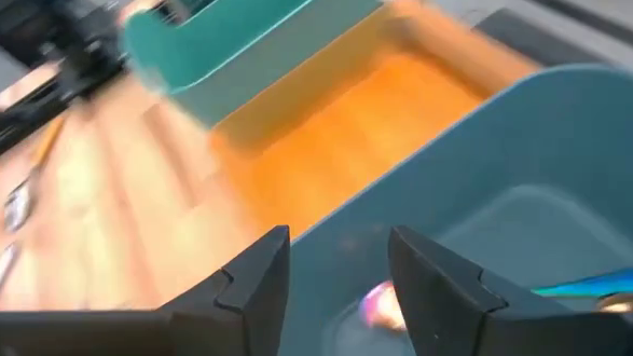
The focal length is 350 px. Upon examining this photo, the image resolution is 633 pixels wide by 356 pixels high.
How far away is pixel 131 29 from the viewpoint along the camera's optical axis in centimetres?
38.8

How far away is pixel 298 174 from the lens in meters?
0.37

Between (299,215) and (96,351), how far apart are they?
0.31 meters

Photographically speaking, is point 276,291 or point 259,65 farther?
point 259,65

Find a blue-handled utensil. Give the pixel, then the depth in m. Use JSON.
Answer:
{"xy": [602, 287], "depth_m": 0.248}

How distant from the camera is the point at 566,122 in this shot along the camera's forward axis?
0.23 metres

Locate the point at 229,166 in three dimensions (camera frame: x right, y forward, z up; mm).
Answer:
(-88, 352, 11)

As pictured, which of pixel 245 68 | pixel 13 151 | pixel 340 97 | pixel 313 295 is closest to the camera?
pixel 313 295

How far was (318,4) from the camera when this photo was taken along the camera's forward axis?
0.32 metres

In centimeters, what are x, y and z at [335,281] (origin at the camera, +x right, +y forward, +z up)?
(1.4, 25.8, -7.6)

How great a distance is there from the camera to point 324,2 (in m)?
0.32

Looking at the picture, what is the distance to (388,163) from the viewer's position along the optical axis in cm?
34.7

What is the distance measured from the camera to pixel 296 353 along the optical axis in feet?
0.80

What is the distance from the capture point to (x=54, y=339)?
3.5 cm

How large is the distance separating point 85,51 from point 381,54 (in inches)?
18.01

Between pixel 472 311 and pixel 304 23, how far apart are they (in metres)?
0.31

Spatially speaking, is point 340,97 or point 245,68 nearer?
point 245,68

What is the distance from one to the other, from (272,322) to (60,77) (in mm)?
667
